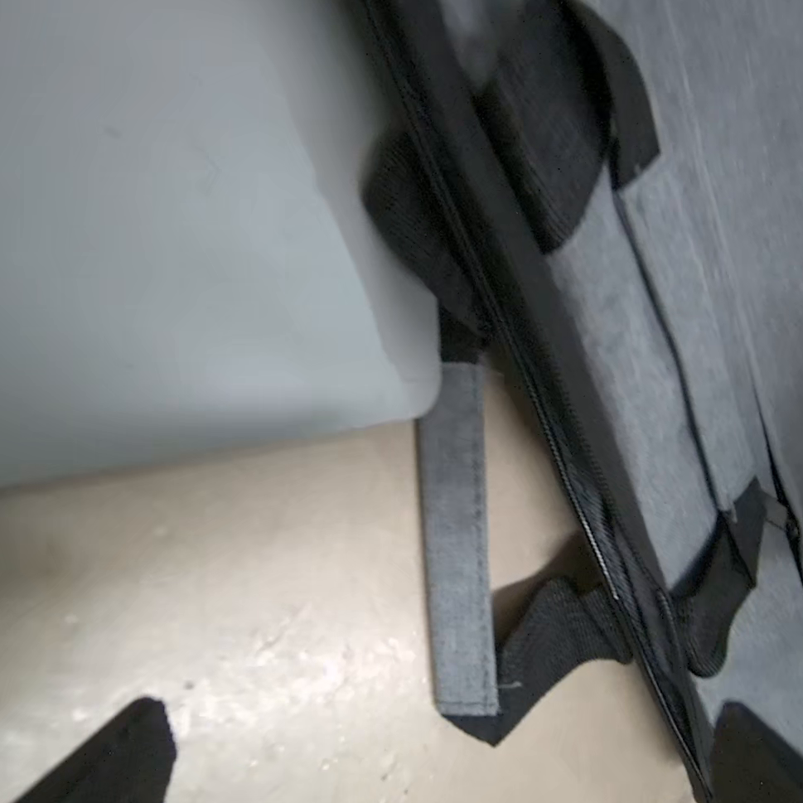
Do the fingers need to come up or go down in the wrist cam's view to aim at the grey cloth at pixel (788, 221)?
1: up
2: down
1
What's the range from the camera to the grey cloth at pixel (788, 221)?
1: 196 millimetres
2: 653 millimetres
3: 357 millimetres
1
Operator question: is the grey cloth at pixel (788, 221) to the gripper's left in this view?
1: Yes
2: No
2
